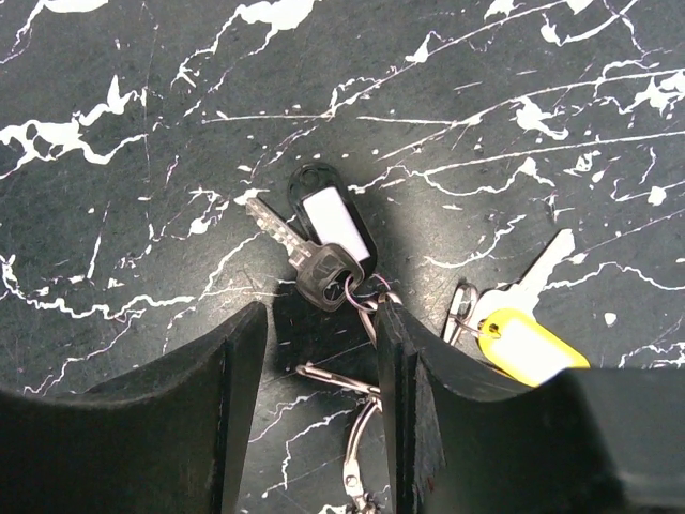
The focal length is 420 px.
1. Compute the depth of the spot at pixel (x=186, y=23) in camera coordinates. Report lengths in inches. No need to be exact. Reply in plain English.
The spot at pixel (x=186, y=23) lies at roughly 6 in from the camera.
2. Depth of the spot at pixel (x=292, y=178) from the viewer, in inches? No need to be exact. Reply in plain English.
In this image, the depth of the spot at pixel (x=292, y=178) is roughly 6 in.
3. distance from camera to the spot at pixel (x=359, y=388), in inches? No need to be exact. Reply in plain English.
The range from the camera to the spot at pixel (x=359, y=388) is 6 in.
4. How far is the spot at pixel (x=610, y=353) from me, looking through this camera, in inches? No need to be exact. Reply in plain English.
The photo places the spot at pixel (x=610, y=353) at a depth of 6 in.
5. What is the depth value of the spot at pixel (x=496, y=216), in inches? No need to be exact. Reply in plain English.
The spot at pixel (x=496, y=216) appears at a camera distance of 6 in.
